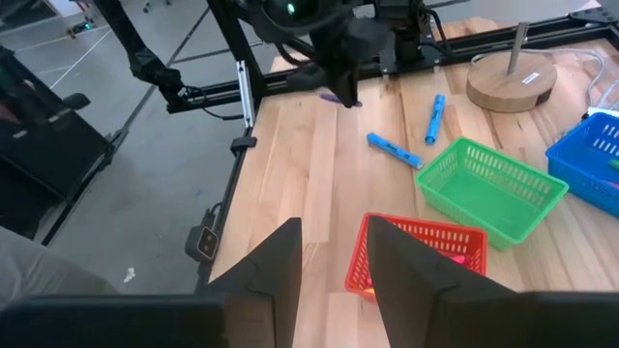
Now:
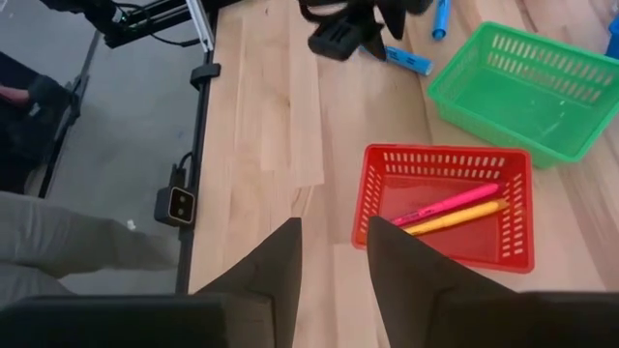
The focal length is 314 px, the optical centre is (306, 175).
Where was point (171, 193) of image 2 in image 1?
[202, 231]
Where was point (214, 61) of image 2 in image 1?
[252, 135]
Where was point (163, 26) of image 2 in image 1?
[214, 103]
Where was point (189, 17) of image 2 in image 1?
[237, 99]
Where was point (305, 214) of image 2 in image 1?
[309, 265]
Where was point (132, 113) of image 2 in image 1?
[158, 168]
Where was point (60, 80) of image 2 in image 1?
[102, 131]
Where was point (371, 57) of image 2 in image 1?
[378, 149]
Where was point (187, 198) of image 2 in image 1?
[212, 238]
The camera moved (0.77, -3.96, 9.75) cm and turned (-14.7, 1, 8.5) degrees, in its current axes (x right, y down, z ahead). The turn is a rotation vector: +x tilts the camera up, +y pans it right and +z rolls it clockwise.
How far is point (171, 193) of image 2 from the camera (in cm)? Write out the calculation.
Same point in image 1: (202, 231)
Lens distortion: small
Corrected for the turn = (202, 231) rotated by (14.7, -1, -8.5) degrees = (201, 165)
Parallax in x = 201 − 171 = 30 px
Pixels from centre = 201 − 306 = -105 px
Depth = (focal length × move right − pixels from centre × move ahead) ÷ parallax = (314 × 0.77 − (-105) × 9.75) ÷ 30 = (241.78 − (-1023.75)) ÷ 30 = 1265.53 ÷ 30 = 42.2 cm
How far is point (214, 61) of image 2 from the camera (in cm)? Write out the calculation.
Same point in image 1: (252, 135)
Lens distortion: small
Corrected for the turn = (252, 135) rotated by (14.7, -1, -8.5) degrees = (231, 58)
Parallax in x = 231 − 214 = 17 px
Pixels from centre = 231 − 306 = -75 px
Depth = (focal length × move right − pixels from centre × move ahead) ÷ parallax = (314 × 0.77 − (-75) × 9.75) ÷ 17 = (241.78 − (-731.25)) ÷ 17 = 973.03 ÷ 17 = 57.2 cm
